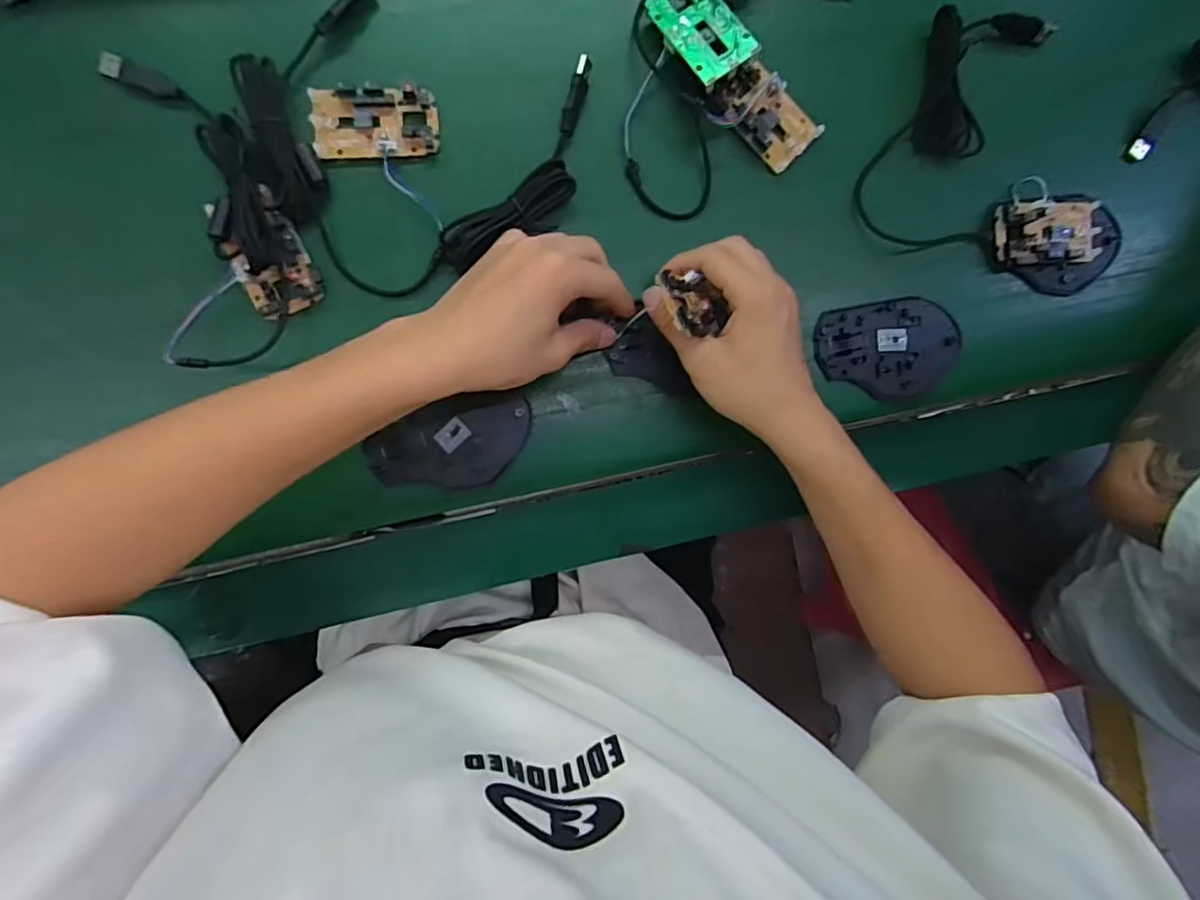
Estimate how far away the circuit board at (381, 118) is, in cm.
39.0
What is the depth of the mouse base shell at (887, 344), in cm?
43.6
